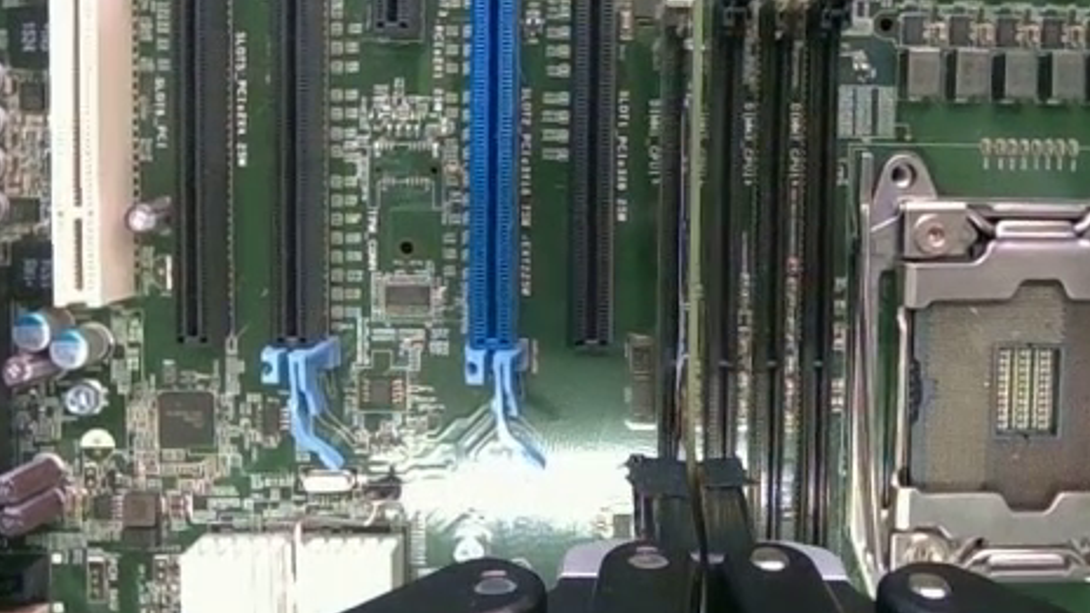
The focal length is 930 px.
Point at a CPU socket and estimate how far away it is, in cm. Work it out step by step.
Location: (1025, 416)
Endpoints: (1031, 579), (1038, 203)
Span in the image = √((1038 - 1031)² + (579 - 203)²) = 376 px
Physical span ≈ 8.2 cm
Distance from the camera = focal length · physical span / span in the image = 930 · 8.2 / 376 = 20.3 cm
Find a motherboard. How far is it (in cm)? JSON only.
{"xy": [515, 116], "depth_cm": 19.6}
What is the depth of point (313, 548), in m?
0.193
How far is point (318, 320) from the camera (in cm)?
19.6
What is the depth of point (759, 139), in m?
0.199
